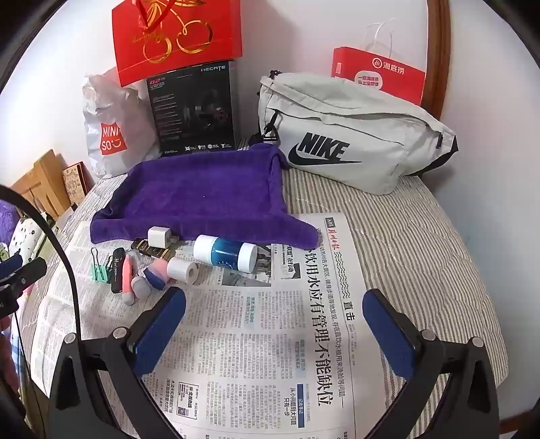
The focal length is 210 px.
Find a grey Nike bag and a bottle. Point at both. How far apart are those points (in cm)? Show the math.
Grey Nike bag: at (362, 137), depth ≈ 31.1 cm
Bottle: at (212, 250), depth ≈ 24.0 cm
Gap in the image plane ≈ 29.2 cm
Depth gap = 31.1 - 24.0 = 7.1 cm
Straight-line distance = √(gap in the image plane² + depth gap²) = √(29.2² + 7.1²) = 30.1 cm
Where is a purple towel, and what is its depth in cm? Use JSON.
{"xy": [227, 194], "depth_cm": 35.9}
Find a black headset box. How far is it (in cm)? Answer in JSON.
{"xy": [194, 101], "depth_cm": 39.2}
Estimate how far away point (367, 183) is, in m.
0.357
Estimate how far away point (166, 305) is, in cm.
8.3
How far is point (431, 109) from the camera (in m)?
0.371
